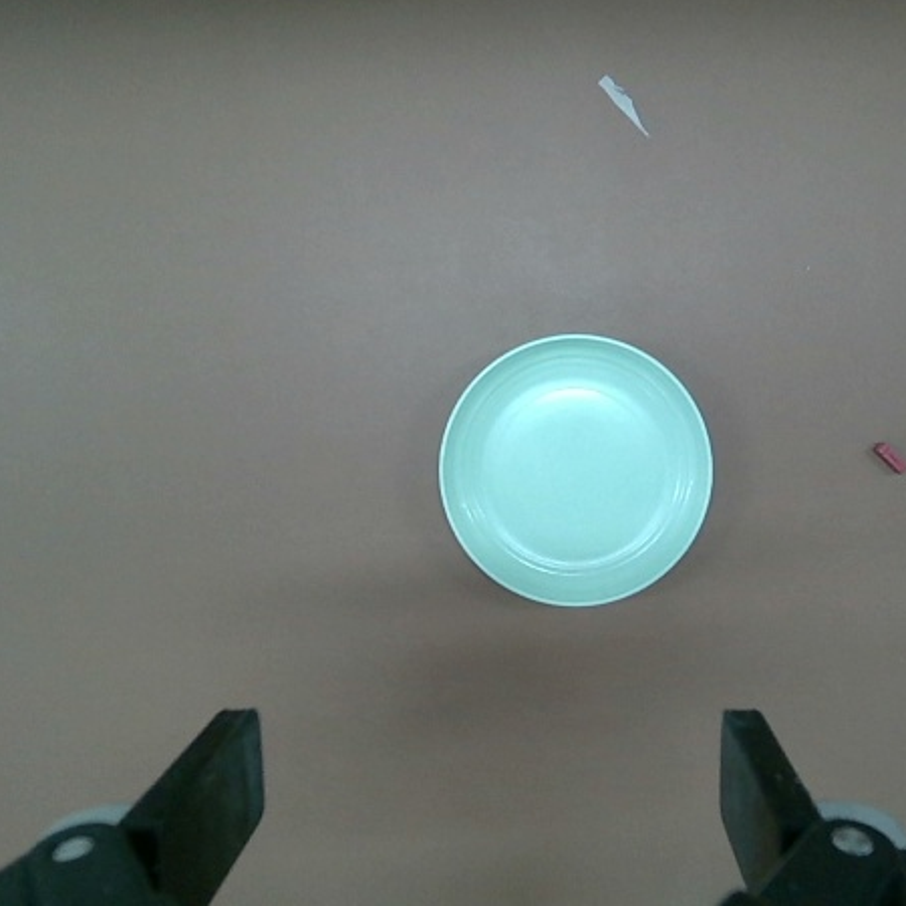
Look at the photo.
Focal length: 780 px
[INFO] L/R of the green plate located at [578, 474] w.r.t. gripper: Right
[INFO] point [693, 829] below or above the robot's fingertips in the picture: Below
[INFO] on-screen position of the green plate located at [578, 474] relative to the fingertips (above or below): Above
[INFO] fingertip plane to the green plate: 42.1 cm
